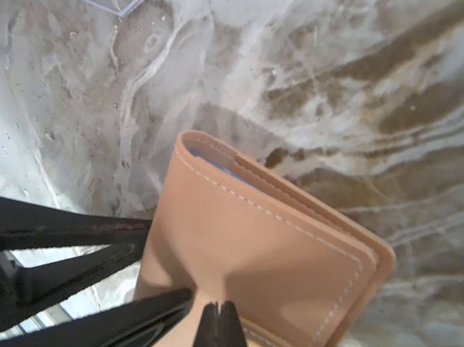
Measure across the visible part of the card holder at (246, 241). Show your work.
Physical size ≈ 7.3 cm
Edge pixels: (146, 243), (337, 346)
Size in pixels = √((337 − 146)² + (346 − 243)²) = 217 px
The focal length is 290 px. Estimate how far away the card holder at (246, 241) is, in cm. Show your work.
Depth = focal length × physical size ÷ size in pixels = 290 × 7.3 ÷ 217 = 9.8 cm
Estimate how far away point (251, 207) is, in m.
0.088
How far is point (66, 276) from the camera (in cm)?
12.5
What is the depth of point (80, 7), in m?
0.134
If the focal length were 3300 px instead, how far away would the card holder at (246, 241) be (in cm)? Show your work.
Depth = focal length × physical size ÷ size in pixels = 3300 × 7.3 ÷ 217 = 111.0 cm
